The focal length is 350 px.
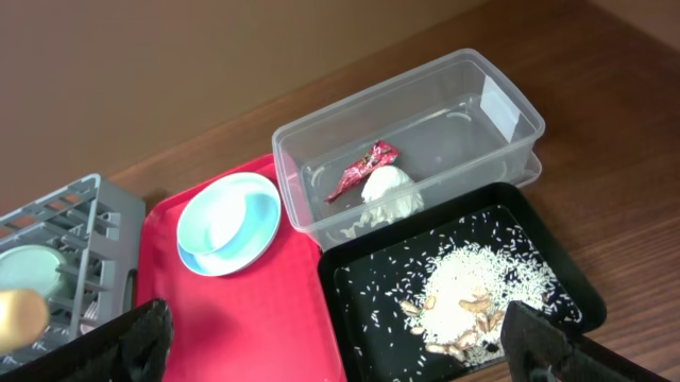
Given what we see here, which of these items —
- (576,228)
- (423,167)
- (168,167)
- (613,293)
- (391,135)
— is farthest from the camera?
(168,167)

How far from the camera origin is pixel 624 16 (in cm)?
56.4

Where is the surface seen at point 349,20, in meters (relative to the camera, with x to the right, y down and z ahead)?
(0.023, -0.315, 0.639)

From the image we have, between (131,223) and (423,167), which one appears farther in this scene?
(131,223)

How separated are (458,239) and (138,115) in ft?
2.027

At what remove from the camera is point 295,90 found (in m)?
0.708

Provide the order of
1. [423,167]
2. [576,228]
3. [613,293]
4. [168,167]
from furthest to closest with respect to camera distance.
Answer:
1. [168,167]
2. [423,167]
3. [576,228]
4. [613,293]

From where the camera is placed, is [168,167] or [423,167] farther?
[168,167]

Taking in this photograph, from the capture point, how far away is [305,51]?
2.167 feet

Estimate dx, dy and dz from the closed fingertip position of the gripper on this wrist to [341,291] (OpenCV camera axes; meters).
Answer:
(0.006, 0.097, 0.355)

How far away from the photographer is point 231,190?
59.5 centimetres

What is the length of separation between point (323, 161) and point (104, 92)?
41.7cm

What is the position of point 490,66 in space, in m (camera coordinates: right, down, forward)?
(0.202, -0.163, 0.451)

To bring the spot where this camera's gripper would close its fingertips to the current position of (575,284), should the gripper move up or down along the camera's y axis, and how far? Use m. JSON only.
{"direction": "down", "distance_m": 0.065}

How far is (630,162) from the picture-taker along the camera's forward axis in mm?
433

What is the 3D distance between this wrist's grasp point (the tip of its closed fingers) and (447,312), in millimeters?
347

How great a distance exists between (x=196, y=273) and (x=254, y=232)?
4.08 inches

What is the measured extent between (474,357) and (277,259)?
0.925 feet

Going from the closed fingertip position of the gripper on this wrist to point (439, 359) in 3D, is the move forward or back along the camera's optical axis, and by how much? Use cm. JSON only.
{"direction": "forward", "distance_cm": 28.2}

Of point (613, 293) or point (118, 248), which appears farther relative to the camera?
point (118, 248)

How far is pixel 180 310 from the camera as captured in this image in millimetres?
506

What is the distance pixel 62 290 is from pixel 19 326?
208mm

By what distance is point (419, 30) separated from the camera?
69.2 centimetres

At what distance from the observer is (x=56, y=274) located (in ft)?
1.692

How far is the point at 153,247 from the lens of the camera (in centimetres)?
58.6

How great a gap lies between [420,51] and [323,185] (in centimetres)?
33.6

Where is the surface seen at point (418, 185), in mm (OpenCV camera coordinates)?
(92, -6, 393)
